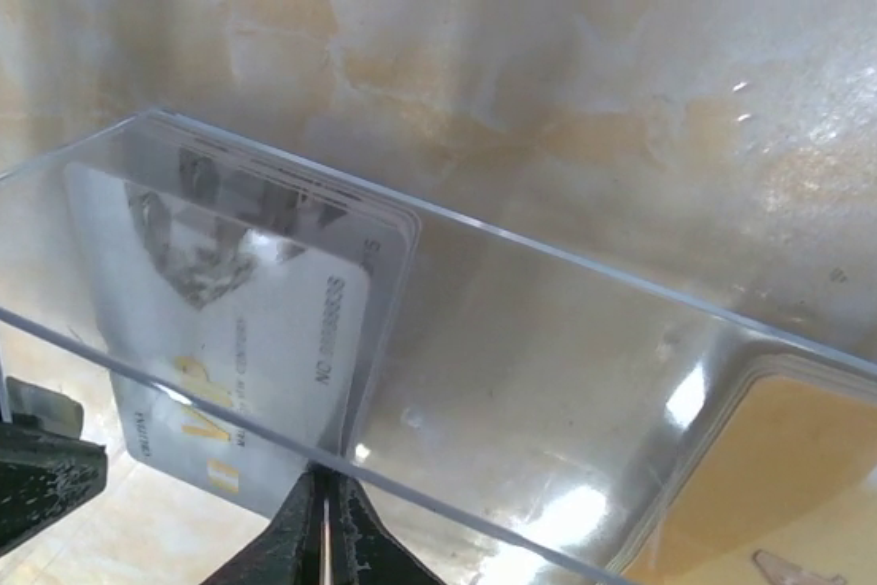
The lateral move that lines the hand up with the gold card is 3.9 in right.
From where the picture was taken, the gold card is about 5.2 in away.
